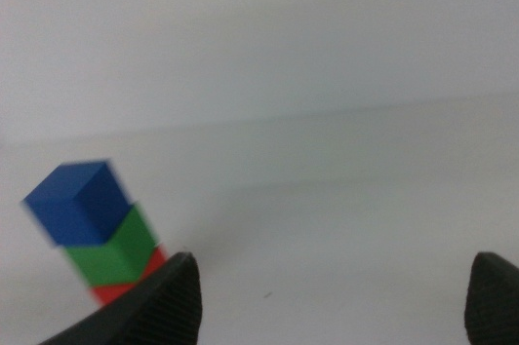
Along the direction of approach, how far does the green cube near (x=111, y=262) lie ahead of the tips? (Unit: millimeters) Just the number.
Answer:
224
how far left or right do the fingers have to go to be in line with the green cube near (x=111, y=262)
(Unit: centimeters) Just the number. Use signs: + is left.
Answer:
+17.6
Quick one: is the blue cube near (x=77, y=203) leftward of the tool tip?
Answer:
yes
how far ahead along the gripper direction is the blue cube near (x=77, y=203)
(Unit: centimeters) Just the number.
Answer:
20.6
